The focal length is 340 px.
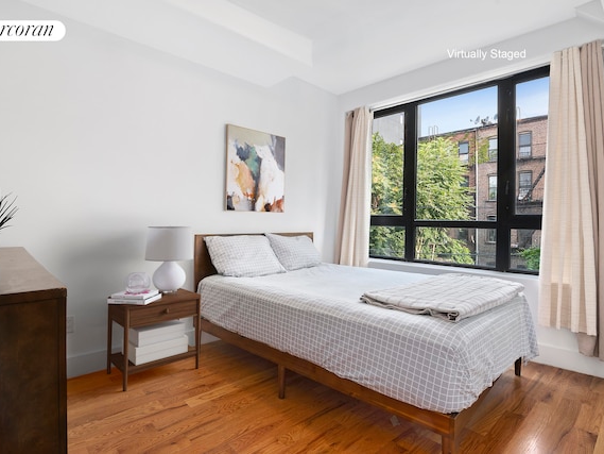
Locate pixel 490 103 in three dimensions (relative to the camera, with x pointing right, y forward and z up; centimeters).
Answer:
(176, 327, 115)

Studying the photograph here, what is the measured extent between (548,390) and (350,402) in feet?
4.39

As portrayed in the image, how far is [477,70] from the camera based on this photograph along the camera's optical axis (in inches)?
124

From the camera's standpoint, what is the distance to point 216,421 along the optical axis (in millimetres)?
1817

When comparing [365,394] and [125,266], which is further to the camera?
[125,266]

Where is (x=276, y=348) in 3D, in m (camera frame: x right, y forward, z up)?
(-0.16, 2.13, -0.75)

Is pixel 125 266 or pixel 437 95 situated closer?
pixel 125 266

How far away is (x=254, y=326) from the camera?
2.26 metres

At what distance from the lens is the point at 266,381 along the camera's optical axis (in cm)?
232

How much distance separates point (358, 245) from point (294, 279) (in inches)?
54.4

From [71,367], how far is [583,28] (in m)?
4.40

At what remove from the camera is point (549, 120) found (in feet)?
9.06

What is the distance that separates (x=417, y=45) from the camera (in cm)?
303

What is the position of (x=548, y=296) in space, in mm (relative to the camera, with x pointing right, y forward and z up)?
(1884, 2702, -530)

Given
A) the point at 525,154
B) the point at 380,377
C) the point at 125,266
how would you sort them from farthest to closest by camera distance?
the point at 525,154
the point at 125,266
the point at 380,377

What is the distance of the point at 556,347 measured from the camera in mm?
2729

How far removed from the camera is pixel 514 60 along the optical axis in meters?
2.94

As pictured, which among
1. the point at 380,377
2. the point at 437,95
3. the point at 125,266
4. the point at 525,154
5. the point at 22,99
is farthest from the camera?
the point at 437,95

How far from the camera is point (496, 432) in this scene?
5.93ft

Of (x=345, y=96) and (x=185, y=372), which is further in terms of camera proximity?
(x=345, y=96)

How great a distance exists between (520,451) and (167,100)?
315 cm

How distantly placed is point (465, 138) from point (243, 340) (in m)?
2.82

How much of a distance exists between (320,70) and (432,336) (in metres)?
2.85
